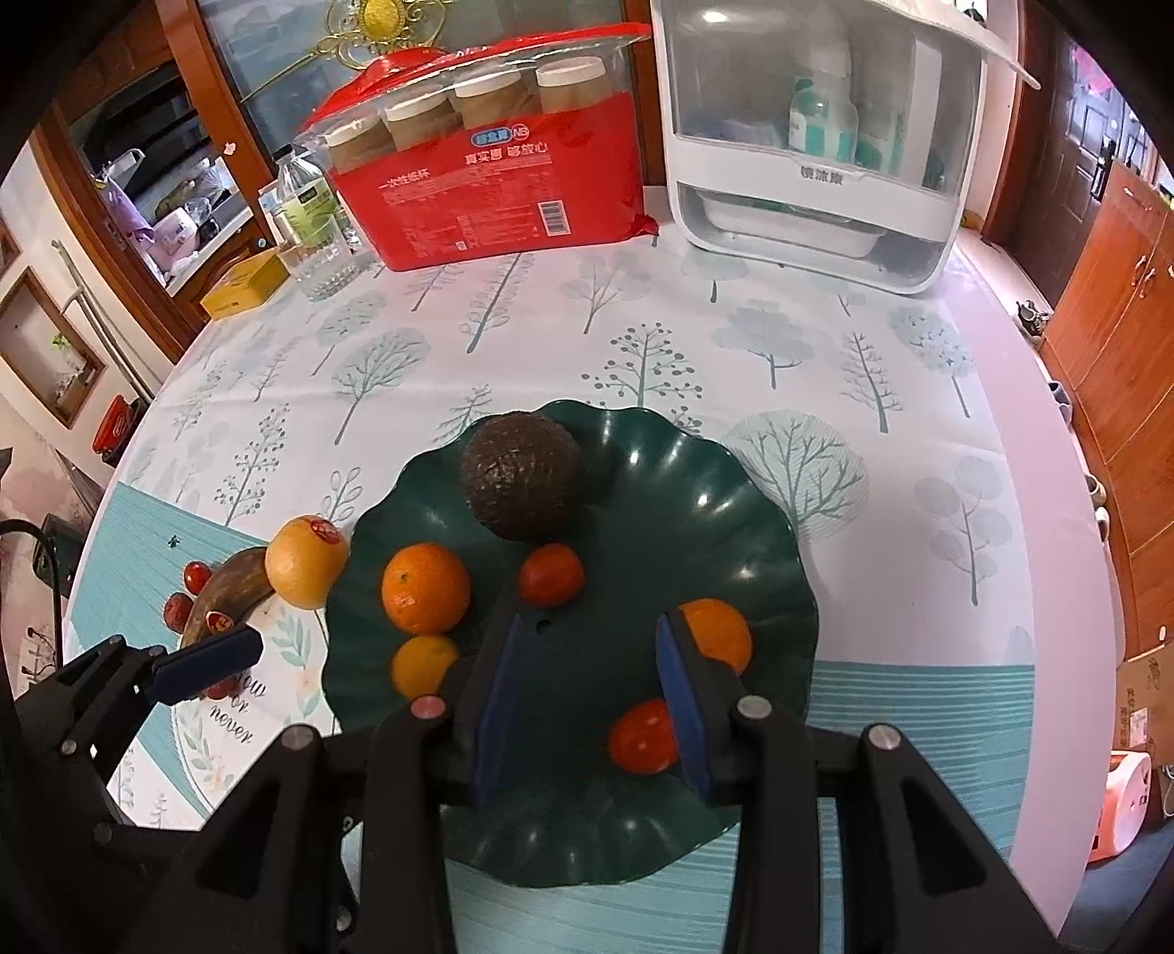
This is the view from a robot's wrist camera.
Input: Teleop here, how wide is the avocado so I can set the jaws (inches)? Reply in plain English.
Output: About 2.2 in, judging by the image.
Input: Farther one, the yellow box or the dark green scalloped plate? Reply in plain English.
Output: The yellow box is farther.
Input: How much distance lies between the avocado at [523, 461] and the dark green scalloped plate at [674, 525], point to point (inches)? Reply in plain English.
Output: roughly 3.2 in
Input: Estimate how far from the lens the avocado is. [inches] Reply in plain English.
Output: Its depth is about 7.7 in.
